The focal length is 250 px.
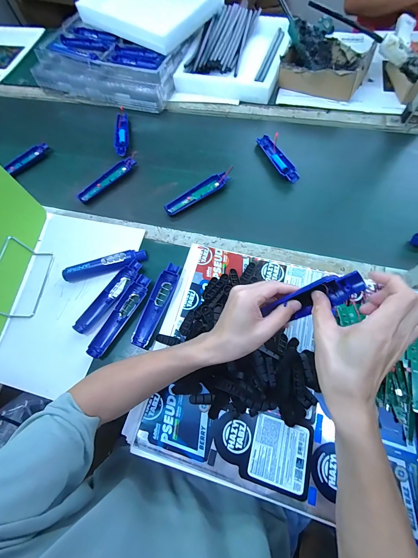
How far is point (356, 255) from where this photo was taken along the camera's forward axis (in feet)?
1.758

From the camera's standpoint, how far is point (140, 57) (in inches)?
28.96

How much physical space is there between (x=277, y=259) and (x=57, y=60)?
0.954 m

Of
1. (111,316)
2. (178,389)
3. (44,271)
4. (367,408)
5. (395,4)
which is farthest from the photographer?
(395,4)

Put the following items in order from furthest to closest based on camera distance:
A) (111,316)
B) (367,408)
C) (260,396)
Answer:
(111,316), (260,396), (367,408)

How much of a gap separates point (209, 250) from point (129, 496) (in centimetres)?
41.3

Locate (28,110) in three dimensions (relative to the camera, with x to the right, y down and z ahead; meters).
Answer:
(-0.662, -0.619, 0.916)

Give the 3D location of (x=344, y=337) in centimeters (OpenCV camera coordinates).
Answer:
(13.6, 5.9, 24.9)

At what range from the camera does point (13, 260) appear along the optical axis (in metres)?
0.511

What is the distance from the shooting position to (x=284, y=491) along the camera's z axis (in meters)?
0.351

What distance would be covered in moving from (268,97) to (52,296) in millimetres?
763

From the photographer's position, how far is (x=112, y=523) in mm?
278

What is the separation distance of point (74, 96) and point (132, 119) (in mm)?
272

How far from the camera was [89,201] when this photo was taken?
0.625m

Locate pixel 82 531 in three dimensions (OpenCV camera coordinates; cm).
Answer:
(-12.6, 25.0, 24.7)

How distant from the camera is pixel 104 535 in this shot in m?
0.258

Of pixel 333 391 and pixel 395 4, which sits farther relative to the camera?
pixel 395 4

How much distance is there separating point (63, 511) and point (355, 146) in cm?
90.1

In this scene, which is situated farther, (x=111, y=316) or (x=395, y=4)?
(x=395, y=4)

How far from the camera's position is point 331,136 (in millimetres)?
668

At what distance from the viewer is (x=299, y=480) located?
0.355 m

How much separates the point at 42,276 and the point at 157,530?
49.1cm
